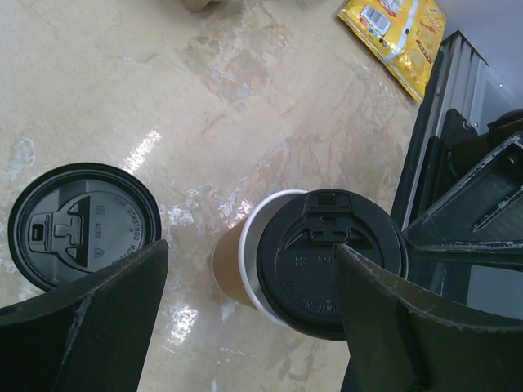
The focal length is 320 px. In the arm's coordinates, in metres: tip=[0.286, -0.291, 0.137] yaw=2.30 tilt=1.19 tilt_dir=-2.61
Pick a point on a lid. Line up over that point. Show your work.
Lid: pixel (84, 216)
Where the gripper would land: (185, 271)
Error right in the image ≈ -0.077 m
Error up in the image ≈ 0.034 m
Image right, in the arm's axes = (cos(yaw), sin(yaw)) = (cos(2.30), sin(2.30)) = (-0.666, 0.746)
Image up, in the arm's axes = (-sin(yaw), cos(yaw)) = (-0.746, -0.666)
Move = error right × image right + error up × image up = -0.077 × (-0.666, 0.746) + 0.034 × (-0.746, -0.666) = (0.026, -0.080) m
New position = tip + move = (0.286, -0.291) + (0.026, -0.080) = (0.312, -0.371) m
Distance to move = √(0.026² + (-0.080)²) = 0.084 m
Lined up to begin with (within 0.02 m)? 0.084 ≥ 0.02, so no
